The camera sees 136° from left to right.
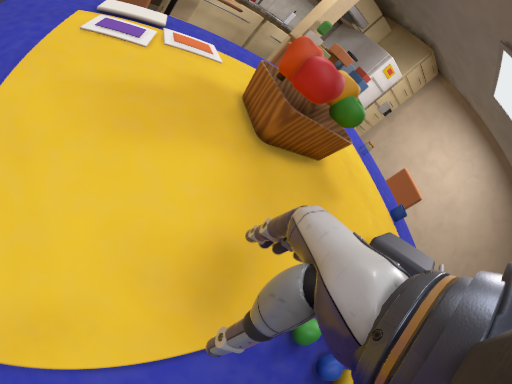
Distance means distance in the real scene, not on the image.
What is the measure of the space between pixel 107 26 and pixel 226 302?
860mm

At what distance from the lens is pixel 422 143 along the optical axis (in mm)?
3755

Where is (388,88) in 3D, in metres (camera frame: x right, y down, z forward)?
(2.753, -2.150, 3.532)

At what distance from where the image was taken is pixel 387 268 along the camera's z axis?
69 millimetres

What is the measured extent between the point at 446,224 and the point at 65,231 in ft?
17.29

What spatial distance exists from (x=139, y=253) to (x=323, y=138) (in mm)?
599

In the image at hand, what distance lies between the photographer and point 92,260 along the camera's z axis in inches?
8.59

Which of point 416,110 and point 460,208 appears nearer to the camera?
point 460,208

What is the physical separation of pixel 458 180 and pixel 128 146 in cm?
524.1

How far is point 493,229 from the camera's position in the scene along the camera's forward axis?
2.36m

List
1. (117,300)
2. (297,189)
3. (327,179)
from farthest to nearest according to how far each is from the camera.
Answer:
(327,179) → (297,189) → (117,300)

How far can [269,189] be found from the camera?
527 millimetres

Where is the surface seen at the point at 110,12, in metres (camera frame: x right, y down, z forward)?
(-0.587, -0.724, 0.508)

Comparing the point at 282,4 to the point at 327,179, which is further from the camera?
the point at 282,4

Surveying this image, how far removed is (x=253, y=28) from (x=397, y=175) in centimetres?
293.7

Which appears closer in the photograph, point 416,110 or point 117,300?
point 117,300

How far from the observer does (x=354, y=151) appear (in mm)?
1311

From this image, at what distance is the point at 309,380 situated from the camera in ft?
1.01

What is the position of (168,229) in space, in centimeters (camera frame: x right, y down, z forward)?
(-13.8, 5.9, 31.7)

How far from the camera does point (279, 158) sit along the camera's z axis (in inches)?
25.01

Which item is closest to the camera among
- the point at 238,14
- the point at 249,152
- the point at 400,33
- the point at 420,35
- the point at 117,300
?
the point at 117,300

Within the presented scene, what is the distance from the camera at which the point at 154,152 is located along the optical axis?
14.62 inches

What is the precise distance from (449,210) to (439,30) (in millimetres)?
3514
